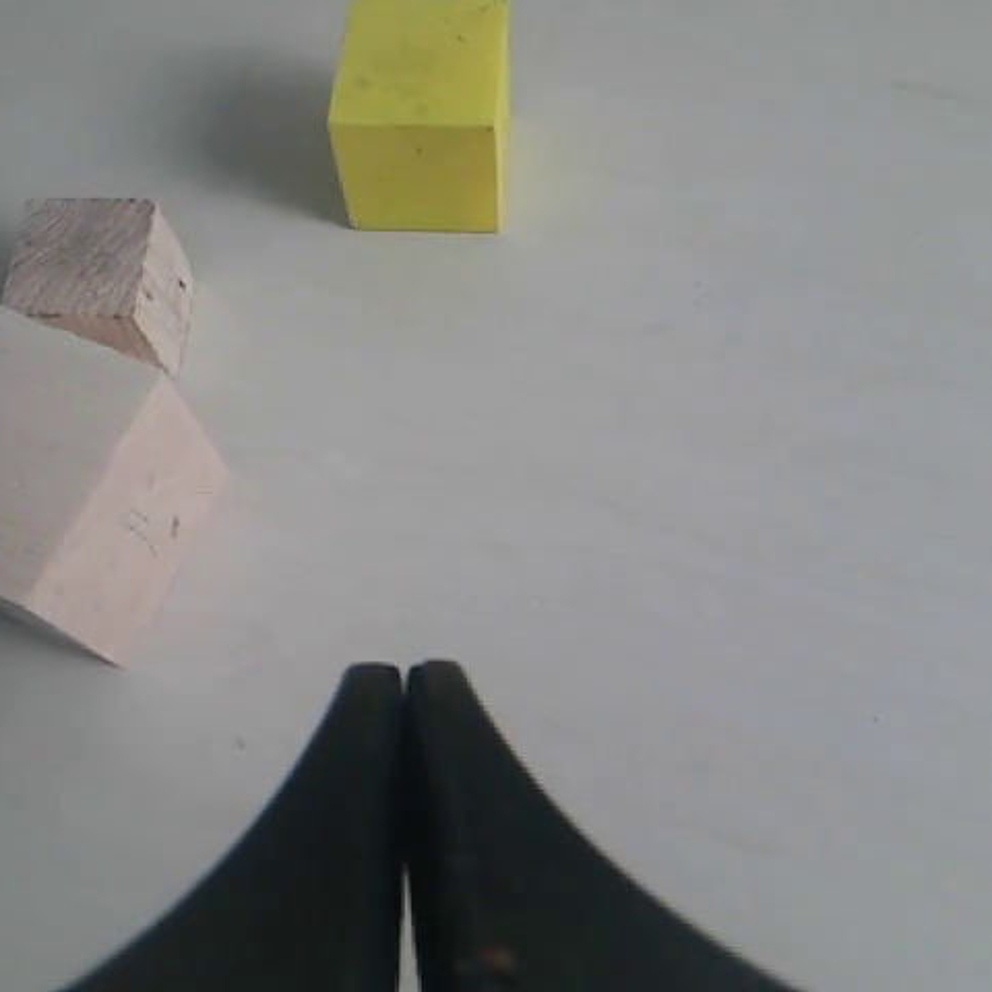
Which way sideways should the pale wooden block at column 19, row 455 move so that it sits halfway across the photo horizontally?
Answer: right
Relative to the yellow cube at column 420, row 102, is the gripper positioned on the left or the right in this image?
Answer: left
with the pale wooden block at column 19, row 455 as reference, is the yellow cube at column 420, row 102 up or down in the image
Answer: up
